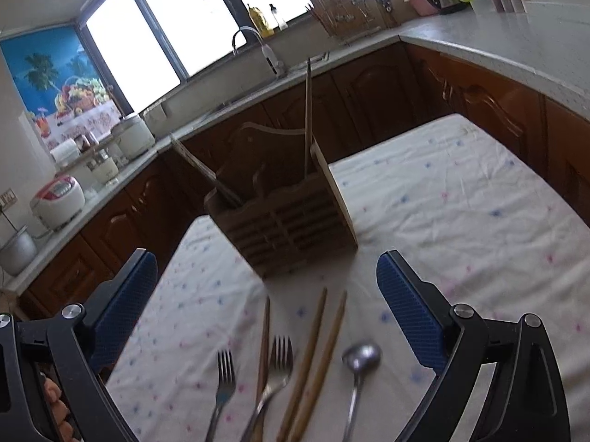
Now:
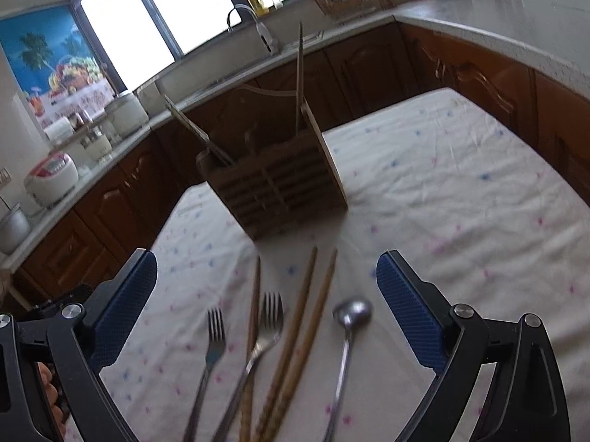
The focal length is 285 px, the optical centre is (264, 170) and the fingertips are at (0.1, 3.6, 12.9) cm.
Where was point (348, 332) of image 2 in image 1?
[357, 376]
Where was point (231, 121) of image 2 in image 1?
[239, 160]
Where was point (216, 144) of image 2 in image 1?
[223, 183]
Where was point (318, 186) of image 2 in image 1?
[326, 228]
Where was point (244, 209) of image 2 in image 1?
[253, 249]
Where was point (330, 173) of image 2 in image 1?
[340, 213]
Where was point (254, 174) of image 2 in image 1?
[263, 216]
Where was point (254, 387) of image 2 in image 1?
[264, 428]
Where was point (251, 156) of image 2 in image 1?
[259, 199]
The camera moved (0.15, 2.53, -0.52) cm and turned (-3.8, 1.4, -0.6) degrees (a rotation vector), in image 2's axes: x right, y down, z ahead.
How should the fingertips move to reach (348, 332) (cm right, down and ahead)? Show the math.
In image 1: (357, 376)
Lens distortion: too large to triangulate
Depth ≈ 19.1 cm
Right of the camera ≈ 6.6 cm
Down from the camera ≈ 12.7 cm
Offset = (right, down, depth) - fingertips = (6.6, 12.7, 19.1) - (0.1, 3.6, 12.9) = (6.5, 9.1, 6.2) cm
Between the fingers? no
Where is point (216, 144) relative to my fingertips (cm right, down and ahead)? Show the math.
In image 1: (223, 183)
Lens distortion: small
Corrected for the turn = (223, 183) rotated by (3.8, -1.4, 0.6) degrees = (216, 164)
Parallax in y = 164 - 144 = 20 px
Pixels from centre = 164 - 170 = -6 px
Depth = (focal length · move down - pixels from centre · move ahead) / parallax = (285 · 2.53 - (-6) · (-0.52)) / 20 = (721.05 - 3.12) / 20 = 717.93 / 20 = 35.9 cm
Right of the camera ≈ -6.2 cm
Down from the camera ≈ -3.4 cm
Offset = (right, down, depth) - fingertips = (-6.2, -3.4, 35.9) - (0.1, 3.6, 12.9) = (-6.3, -7.0, 23.0) cm
Between the fingers? no
